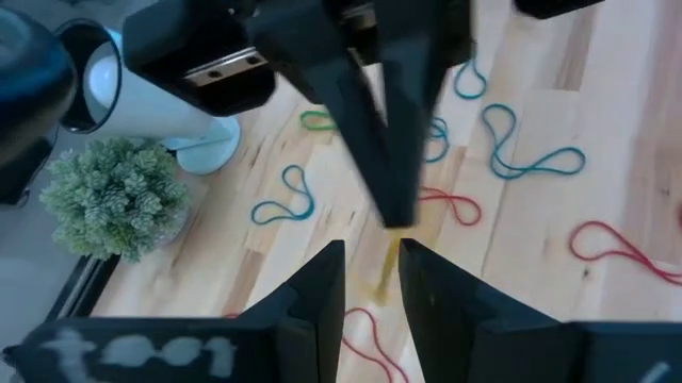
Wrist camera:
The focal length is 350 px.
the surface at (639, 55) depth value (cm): 32.8
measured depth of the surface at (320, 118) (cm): 44.2
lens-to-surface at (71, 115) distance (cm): 35.0
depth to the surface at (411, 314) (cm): 9.3
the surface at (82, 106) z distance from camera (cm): 36.1
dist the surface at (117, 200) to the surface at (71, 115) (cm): 10.1
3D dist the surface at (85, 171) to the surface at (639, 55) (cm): 56.3
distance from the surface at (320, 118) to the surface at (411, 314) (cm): 37.5
